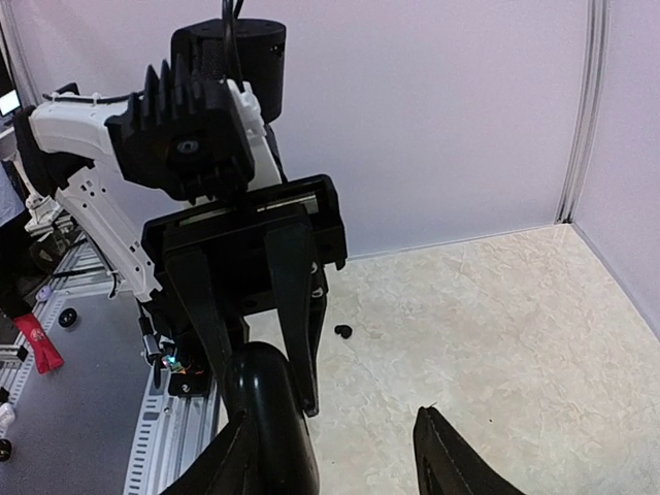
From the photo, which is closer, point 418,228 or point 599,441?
point 599,441

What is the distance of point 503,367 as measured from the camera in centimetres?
43.5

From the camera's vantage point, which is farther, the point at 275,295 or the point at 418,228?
the point at 418,228

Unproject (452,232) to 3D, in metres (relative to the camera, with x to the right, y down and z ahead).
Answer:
(0.247, -0.028, 0.693)

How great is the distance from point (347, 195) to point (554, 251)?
0.42 meters

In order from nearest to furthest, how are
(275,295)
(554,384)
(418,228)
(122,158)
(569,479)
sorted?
(275,295) < (122,158) < (569,479) < (554,384) < (418,228)

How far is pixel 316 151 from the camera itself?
0.57 meters

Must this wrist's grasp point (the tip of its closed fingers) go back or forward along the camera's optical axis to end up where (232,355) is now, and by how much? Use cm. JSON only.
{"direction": "forward", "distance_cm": 2.8}

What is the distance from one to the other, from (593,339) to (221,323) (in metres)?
0.55

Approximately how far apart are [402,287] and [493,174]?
28.3cm

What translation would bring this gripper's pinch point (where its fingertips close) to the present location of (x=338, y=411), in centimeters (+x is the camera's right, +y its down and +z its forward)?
(0.8, 16.6, 33.6)

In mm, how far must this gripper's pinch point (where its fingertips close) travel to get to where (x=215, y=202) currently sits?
120

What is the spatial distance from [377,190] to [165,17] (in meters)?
0.46

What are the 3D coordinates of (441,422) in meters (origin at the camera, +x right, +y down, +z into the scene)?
(0.028, 0.045, 0.080)

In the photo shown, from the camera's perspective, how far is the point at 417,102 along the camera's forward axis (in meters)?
0.53

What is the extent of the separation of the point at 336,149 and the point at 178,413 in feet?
1.59

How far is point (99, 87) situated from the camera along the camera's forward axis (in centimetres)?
46.0

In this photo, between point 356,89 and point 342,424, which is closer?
point 342,424

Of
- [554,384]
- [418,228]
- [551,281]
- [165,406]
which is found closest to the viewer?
[554,384]

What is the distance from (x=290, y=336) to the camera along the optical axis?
0.434 feet

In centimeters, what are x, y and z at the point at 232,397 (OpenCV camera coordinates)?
(-3.4, 5.3, 11.1)

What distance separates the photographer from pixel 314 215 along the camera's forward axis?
173 mm

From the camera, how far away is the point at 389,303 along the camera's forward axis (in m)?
0.56

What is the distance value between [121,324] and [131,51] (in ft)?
1.64

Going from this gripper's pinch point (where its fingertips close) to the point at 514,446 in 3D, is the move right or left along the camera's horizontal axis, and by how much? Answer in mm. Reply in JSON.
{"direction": "right", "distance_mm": 224}

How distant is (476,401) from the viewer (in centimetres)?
40.6

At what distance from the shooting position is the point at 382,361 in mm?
481
